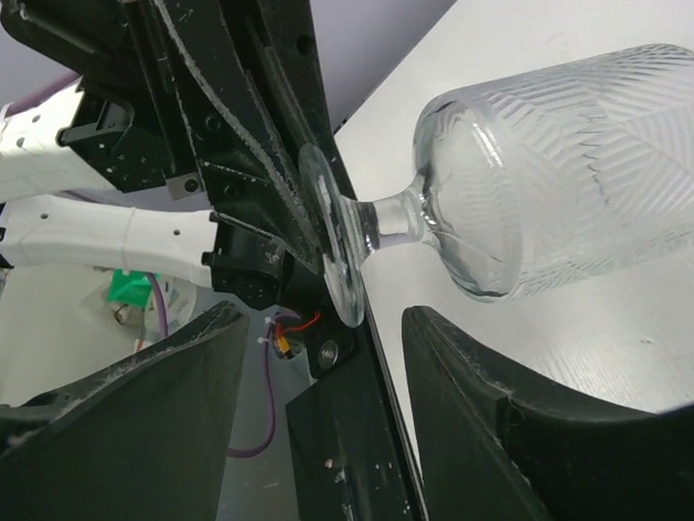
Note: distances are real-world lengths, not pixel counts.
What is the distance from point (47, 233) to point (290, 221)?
356mm

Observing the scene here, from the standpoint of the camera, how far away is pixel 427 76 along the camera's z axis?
557 millimetres

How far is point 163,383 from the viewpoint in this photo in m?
0.084

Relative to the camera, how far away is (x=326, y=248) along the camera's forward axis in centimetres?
15.4

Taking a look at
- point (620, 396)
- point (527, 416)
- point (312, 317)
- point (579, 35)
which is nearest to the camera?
point (527, 416)

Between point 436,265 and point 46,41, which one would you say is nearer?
point 46,41

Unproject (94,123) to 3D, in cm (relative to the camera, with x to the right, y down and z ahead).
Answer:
(-16.1, -8.7, 29.5)

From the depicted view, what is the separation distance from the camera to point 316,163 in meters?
0.158

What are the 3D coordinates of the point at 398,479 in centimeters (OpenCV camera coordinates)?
(4.2, 18.0, 39.2)

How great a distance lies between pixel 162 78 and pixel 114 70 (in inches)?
3.48

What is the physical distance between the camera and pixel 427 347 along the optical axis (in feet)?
0.377

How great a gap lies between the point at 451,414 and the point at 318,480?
40.9 centimetres

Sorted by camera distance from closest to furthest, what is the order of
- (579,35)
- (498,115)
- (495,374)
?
(495,374) → (498,115) → (579,35)

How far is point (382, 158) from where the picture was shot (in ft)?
1.867

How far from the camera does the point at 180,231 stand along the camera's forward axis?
1.492 feet

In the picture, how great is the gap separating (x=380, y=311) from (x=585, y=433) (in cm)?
43.4

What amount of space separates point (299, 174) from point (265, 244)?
31.4cm

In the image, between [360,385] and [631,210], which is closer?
[631,210]

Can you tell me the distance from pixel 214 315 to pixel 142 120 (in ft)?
0.631

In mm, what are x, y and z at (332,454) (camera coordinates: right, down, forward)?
(-14, 185, 455)

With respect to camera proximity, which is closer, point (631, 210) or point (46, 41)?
point (631, 210)

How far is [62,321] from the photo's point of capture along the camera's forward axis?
7.474 feet

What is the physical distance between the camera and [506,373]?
0.092m
